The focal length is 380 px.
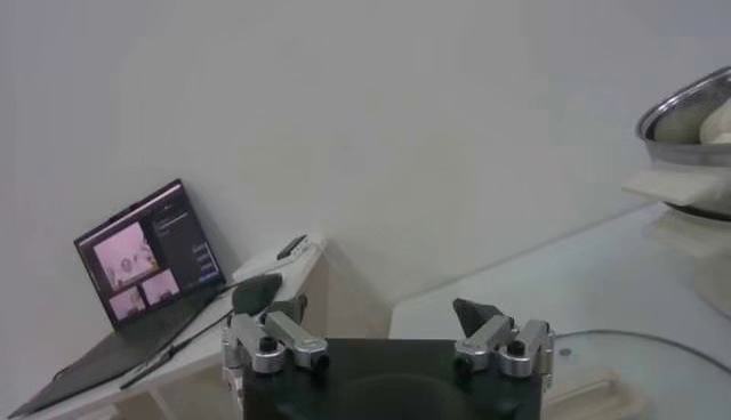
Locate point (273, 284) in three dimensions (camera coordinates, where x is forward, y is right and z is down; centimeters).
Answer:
(59.1, -14.8, 11.5)

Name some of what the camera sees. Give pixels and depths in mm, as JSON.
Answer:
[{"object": "laptop", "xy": [143, 265], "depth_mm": 857}]

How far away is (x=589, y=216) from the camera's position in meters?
0.687

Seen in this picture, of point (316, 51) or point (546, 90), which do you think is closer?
point (546, 90)

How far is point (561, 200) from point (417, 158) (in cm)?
27.6

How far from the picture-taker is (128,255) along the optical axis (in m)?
0.862

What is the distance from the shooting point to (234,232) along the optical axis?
2.713 feet

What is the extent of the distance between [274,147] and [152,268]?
412 mm

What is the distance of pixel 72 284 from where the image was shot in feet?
3.087

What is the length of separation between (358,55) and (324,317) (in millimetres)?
560

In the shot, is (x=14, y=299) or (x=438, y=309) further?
(x=14, y=299)

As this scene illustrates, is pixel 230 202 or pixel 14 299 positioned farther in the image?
pixel 14 299

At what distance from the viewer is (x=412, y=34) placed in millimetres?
649

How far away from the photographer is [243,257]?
842mm

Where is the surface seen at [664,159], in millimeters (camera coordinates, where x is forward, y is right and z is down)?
(356, 285, -50)

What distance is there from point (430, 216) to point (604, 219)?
31.6cm

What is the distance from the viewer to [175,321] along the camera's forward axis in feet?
2.312

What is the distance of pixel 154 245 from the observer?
0.842m
